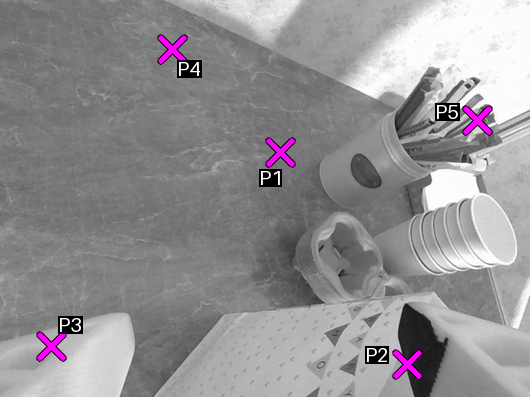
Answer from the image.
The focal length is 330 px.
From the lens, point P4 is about 0.489 m away.
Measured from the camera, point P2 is 0.088 m away.
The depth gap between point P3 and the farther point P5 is 0.373 m.
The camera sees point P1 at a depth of 0.526 m.
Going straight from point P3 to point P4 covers 0.500 m.
